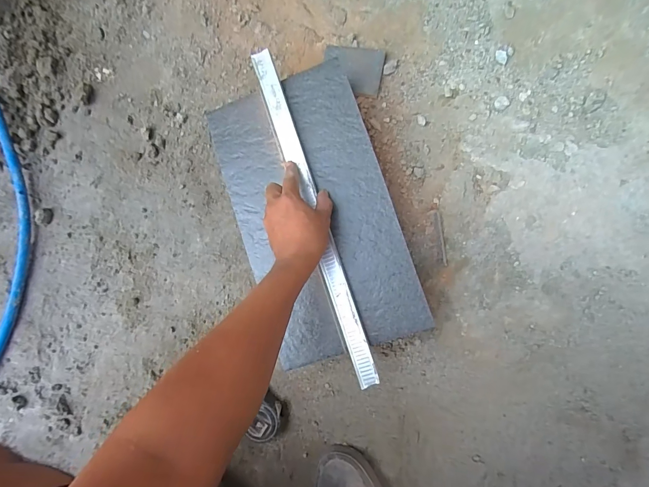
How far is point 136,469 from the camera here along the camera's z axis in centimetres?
22.5

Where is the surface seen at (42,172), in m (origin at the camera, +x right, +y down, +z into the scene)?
(-0.573, -0.145, 0.728)

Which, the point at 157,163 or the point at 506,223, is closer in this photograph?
the point at 506,223

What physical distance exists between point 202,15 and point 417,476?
871 millimetres

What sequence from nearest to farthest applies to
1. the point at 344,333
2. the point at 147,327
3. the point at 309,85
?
1. the point at 344,333
2. the point at 309,85
3. the point at 147,327

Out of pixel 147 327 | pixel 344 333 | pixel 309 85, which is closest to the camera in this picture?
pixel 344 333

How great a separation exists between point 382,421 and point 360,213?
0.332 meters

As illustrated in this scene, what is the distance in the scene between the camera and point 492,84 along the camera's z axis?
0.528m

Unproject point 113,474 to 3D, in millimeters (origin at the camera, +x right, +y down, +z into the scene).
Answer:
(-130, 143, 221)

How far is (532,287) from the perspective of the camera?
520 millimetres

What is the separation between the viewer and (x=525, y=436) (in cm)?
52.0

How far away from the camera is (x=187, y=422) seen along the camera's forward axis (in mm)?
262

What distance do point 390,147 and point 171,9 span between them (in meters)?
0.504

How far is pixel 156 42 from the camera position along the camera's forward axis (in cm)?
68.7

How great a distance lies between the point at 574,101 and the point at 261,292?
50.9 centimetres

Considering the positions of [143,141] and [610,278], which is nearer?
[610,278]

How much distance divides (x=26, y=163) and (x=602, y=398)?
1092 mm

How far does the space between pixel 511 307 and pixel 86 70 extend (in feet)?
2.880

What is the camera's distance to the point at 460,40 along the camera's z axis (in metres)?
0.536

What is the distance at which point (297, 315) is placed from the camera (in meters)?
0.503

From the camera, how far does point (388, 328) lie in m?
0.481

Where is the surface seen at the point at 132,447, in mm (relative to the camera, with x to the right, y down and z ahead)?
(-127, 135, 237)

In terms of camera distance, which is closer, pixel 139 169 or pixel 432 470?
pixel 432 470
